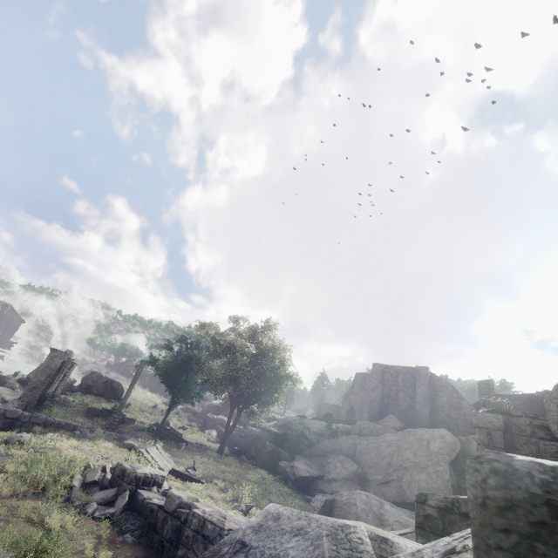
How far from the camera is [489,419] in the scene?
8023 millimetres

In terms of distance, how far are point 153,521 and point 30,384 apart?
17456mm

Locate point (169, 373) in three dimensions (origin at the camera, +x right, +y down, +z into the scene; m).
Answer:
(-12.02, 10.39, 30.66)

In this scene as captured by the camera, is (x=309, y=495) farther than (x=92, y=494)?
Yes

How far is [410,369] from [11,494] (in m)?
32.0

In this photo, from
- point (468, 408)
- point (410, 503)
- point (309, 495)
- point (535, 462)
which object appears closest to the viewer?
point (535, 462)

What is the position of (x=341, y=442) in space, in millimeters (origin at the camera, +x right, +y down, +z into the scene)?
(6008, 15756, 26891)

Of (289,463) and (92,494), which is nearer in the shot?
(92,494)

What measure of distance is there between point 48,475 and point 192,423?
129 ft

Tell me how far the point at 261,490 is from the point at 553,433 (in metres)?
15.6

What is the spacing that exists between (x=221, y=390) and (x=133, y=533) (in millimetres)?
19986

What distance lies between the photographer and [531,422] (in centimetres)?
760

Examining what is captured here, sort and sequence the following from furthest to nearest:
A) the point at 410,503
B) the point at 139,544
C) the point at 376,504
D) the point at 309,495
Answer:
the point at 309,495
the point at 410,503
the point at 376,504
the point at 139,544

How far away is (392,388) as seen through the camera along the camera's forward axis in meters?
30.6

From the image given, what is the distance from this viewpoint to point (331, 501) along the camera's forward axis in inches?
693

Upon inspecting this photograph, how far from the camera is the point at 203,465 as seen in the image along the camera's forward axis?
63.0 feet

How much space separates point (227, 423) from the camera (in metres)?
26.6

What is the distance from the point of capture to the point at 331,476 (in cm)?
2320

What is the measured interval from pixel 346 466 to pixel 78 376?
82405 millimetres

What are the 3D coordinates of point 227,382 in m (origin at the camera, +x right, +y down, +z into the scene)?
(-4.85, 9.66, 26.09)

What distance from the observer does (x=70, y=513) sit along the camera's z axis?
774cm

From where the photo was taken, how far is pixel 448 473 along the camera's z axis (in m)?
19.6
